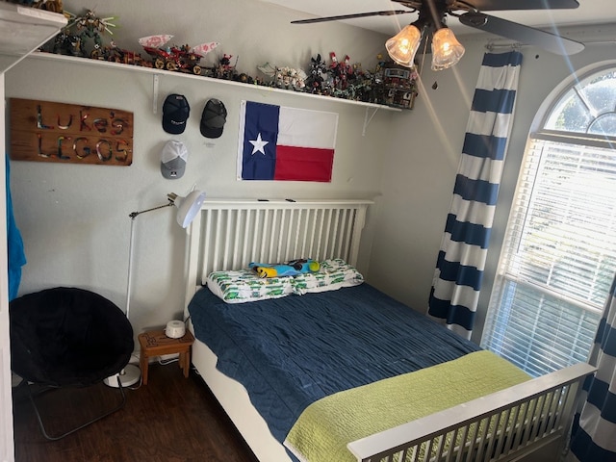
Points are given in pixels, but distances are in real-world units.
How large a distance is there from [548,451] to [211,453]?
66.8 inches

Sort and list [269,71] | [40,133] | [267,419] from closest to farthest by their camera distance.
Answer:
[267,419], [40,133], [269,71]

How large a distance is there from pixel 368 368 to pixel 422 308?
4.57ft

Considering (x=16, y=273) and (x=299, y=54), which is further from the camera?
(x=299, y=54)

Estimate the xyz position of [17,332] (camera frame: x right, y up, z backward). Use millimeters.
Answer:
(-1536, -537, -2471)

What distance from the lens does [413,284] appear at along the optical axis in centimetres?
373

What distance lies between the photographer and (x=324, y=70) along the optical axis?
3332 mm

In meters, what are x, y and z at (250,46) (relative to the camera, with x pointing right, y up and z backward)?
(-0.38, 1.21, -3.07)

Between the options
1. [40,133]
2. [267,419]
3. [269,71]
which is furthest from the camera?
[269,71]

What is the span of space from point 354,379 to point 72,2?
2462mm

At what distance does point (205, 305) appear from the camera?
2.96 meters

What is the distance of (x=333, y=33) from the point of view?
339 cm

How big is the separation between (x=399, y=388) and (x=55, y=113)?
2327 mm

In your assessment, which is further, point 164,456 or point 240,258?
point 240,258

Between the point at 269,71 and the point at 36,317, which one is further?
the point at 269,71

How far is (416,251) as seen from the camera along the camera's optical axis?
3.70 meters

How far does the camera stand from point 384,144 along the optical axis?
154 inches

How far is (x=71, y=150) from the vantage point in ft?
8.68

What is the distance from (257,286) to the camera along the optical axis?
3.07 metres

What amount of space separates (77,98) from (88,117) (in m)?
0.11

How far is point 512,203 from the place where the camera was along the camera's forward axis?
3.01 meters

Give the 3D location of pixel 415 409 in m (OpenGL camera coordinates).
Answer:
(0.48, -0.80, -2.08)

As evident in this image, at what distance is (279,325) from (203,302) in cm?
58
